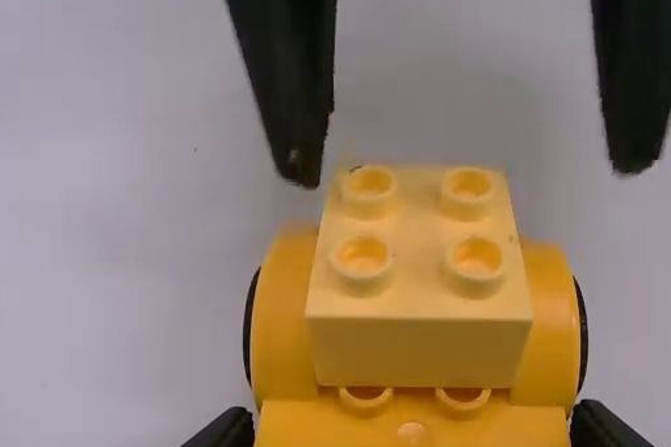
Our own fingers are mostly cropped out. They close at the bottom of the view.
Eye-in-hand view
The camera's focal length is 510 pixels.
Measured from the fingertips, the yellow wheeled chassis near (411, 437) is 1.8 centimetres away.
